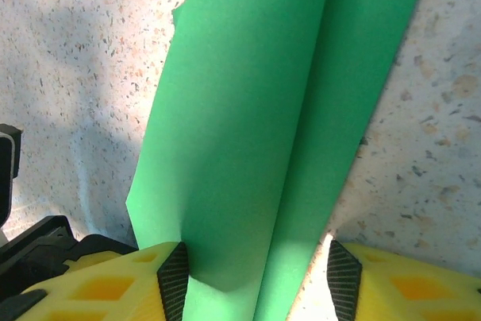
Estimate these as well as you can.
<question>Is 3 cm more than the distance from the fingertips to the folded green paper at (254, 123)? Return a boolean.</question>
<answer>False</answer>
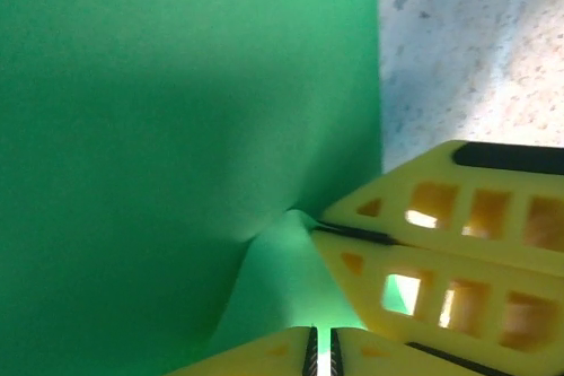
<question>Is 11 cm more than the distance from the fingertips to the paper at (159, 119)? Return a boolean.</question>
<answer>True</answer>
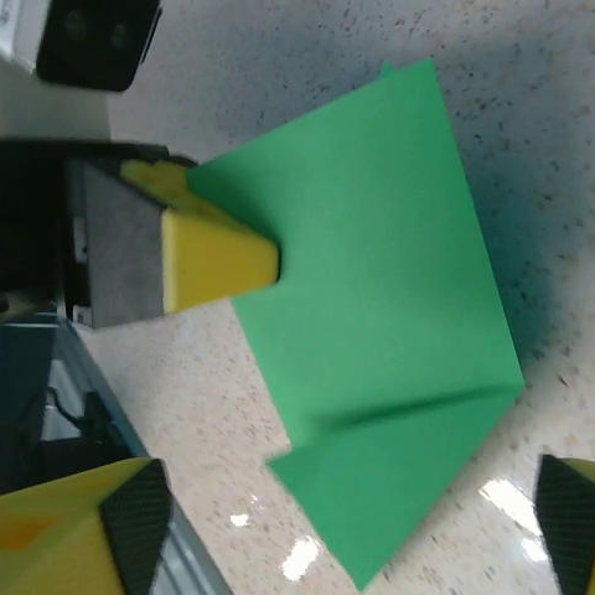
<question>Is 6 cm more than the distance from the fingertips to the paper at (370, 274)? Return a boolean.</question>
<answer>False</answer>
